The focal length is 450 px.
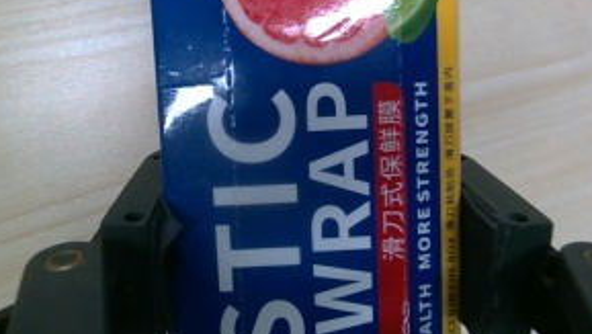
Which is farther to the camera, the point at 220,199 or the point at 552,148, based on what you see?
the point at 552,148

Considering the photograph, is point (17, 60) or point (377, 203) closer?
point (377, 203)

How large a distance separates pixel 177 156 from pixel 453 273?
52 millimetres

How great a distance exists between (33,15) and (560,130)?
16.2 centimetres

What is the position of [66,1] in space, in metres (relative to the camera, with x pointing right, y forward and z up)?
(-0.061, 0.112, 0.044)

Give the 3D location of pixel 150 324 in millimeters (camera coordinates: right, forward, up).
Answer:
(-24, 73, -26)

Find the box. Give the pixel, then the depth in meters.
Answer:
(308,158), 0.076 meters

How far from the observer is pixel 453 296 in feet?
0.266

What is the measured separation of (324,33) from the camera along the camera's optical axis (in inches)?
2.87

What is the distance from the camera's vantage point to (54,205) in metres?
0.117

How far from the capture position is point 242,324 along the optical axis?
0.256ft

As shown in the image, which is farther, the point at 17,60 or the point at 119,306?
the point at 17,60

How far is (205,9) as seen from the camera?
7.2 cm

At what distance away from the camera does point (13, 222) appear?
0.377 feet

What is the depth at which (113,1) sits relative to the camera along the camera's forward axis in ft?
0.375

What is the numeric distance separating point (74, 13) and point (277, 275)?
89 millimetres

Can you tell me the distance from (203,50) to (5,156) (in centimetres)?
7.6

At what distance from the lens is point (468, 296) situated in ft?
0.266
